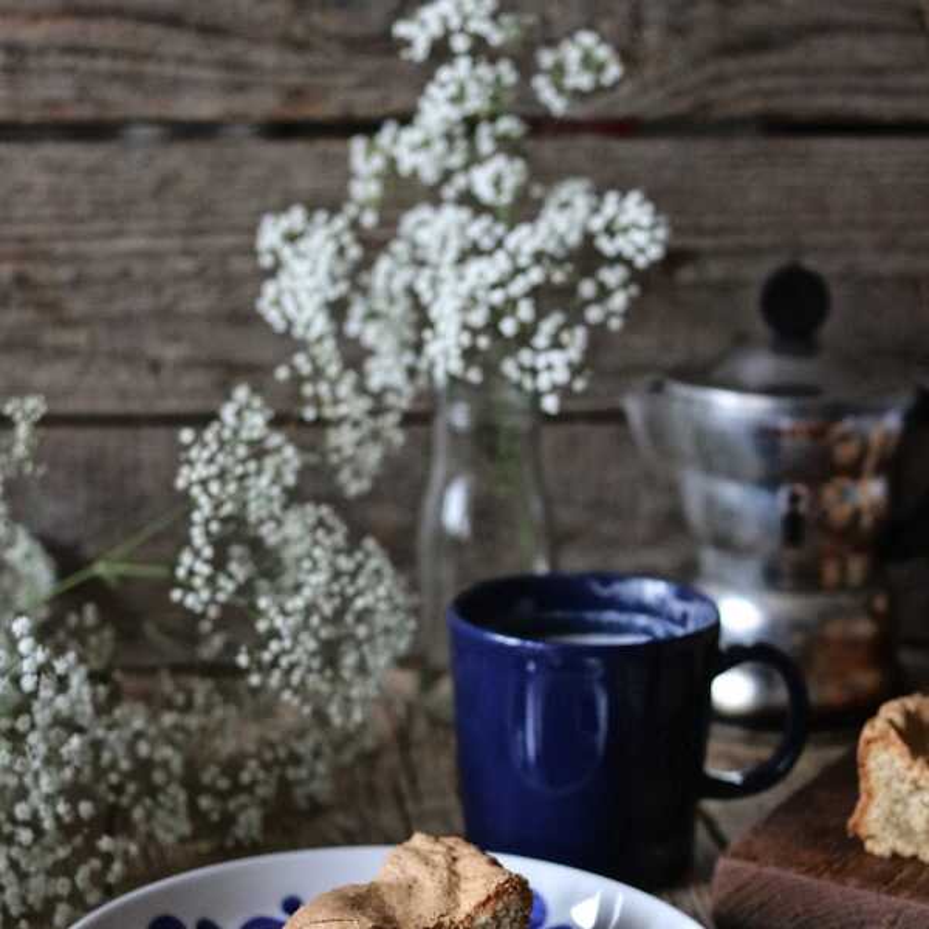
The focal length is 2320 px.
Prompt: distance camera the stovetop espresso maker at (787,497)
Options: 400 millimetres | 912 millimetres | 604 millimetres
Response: 912 millimetres

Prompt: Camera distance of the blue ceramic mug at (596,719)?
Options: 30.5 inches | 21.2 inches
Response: 30.5 inches

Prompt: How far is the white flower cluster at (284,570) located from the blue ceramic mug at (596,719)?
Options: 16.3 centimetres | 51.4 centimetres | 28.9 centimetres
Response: 16.3 centimetres

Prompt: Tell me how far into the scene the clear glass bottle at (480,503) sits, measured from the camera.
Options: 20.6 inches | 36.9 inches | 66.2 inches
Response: 36.9 inches

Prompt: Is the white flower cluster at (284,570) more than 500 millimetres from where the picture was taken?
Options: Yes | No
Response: Yes

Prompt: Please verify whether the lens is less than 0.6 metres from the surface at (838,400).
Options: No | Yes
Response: No

